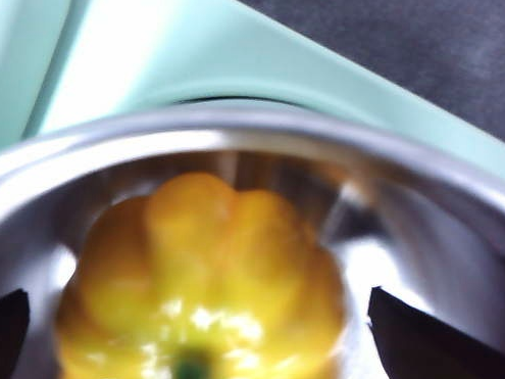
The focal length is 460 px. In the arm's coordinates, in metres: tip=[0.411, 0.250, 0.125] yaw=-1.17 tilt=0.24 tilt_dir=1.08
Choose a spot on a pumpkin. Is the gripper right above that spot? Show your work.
Pumpkin: at (196, 357)
Going straight down, the gripper lands at: (201, 303)
Gap right in the image: about 0.001 m
Gap up in the image: about -0.008 m
Image right, in the arm's axes = (cos(yaw), sin(yaw)) = (cos(-1.17), sin(-1.17)) = (0.390, -0.921)
Image up, in the arm's axes = (-sin(yaw), cos(yaw)) = (0.921, 0.390)
Move = gap right * image right + gap up * image up = 0.001 * (0.390, -0.921) + (-0.008) * (0.921, 0.390) = (-0.007, -0.004) m
Target = tip + move = (0.411, 0.250) + (-0.007, -0.004) = (0.404, 0.246) m
Length of the move = sqrt((-0.007)^2 + (-0.004)^2) = 0.008 m
Lined up (within 0.02 m)? 0.008 < 0.02, so yes
